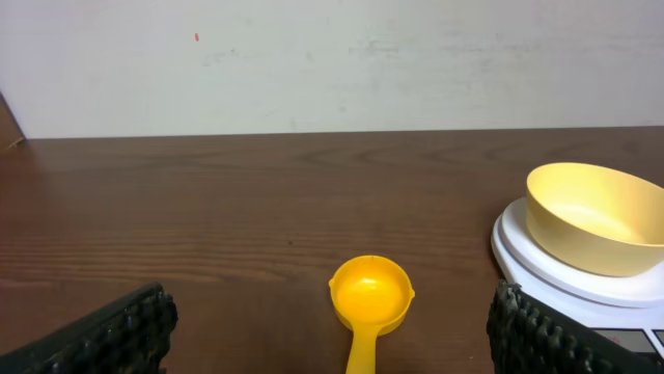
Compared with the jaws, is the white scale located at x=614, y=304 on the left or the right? For the white scale located at x=614, y=304, it's right.
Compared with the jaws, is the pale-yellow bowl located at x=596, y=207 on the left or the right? For the pale-yellow bowl located at x=596, y=207, it's right.
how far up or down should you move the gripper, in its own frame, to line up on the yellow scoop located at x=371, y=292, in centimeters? It's 14 cm down in the gripper's frame.
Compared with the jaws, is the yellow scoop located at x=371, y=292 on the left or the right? For the yellow scoop located at x=371, y=292, it's right.
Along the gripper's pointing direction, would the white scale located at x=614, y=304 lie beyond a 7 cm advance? Yep.
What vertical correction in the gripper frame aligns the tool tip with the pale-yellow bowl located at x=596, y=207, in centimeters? It's 9 cm down in the gripper's frame.
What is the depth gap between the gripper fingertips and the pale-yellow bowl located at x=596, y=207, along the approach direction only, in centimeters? Something like 21 cm.
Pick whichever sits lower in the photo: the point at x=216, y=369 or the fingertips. In the photo, the point at x=216, y=369 appears lower than the fingertips.
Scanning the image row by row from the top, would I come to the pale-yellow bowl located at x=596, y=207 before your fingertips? Yep.
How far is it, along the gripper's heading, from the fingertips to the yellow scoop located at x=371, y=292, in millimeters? Roughly 150 mm.
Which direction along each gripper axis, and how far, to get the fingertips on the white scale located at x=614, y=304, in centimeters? You'd move 22 cm right, 12 cm down and 12 cm forward.
